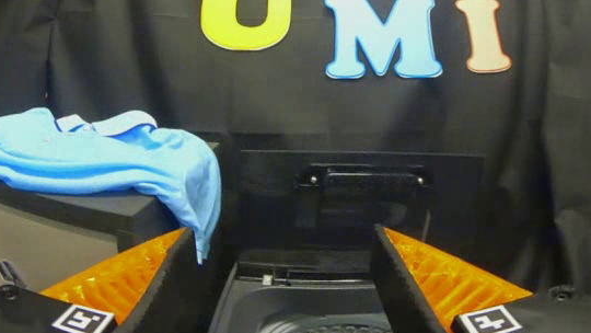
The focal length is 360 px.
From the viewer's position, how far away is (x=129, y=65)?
3.270 feet

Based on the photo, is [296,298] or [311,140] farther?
[311,140]

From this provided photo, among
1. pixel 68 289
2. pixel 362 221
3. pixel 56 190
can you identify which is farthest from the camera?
pixel 362 221

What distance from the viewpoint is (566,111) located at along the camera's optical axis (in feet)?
2.860

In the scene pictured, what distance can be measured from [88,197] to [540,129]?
1217 millimetres

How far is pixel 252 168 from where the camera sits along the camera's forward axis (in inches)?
19.59

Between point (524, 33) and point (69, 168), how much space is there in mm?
1321

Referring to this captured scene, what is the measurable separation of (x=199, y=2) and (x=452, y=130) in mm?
935

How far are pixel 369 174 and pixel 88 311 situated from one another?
0.442 meters

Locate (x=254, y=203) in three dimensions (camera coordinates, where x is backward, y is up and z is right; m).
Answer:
(-0.512, -0.062, -0.058)

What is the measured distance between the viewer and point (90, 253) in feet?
0.844

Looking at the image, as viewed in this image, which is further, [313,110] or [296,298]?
[313,110]

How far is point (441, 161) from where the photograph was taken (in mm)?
487

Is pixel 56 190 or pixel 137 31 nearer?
pixel 56 190

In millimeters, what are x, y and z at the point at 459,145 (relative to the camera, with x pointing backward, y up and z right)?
(-1043, 57, 511)

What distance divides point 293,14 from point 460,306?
1.088 meters

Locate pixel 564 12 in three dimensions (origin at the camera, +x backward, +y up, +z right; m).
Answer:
(-0.854, 0.531, 0.929)

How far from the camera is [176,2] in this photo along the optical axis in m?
0.985

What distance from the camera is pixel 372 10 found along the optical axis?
3.253 ft

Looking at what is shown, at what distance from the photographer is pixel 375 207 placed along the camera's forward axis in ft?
1.662

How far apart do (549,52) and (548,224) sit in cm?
65.2

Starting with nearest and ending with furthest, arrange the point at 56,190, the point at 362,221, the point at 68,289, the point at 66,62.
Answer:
the point at 68,289 < the point at 56,190 < the point at 362,221 < the point at 66,62

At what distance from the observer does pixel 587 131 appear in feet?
2.647
